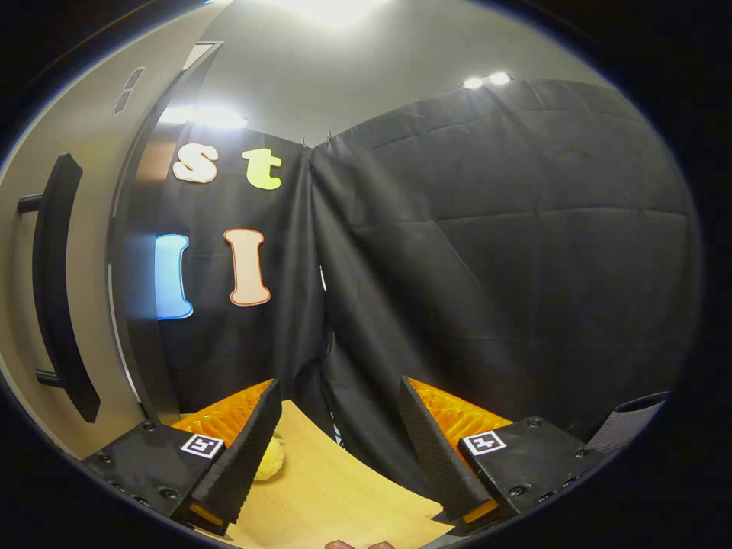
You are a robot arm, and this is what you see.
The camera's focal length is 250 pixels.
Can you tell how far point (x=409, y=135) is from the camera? 0.759 m
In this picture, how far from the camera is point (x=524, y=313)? 0.534 m
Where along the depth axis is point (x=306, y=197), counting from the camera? 1.089 m
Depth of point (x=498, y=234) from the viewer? 0.582 m
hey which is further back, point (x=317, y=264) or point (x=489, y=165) point (x=317, y=264)
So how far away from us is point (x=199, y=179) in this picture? 0.681 m
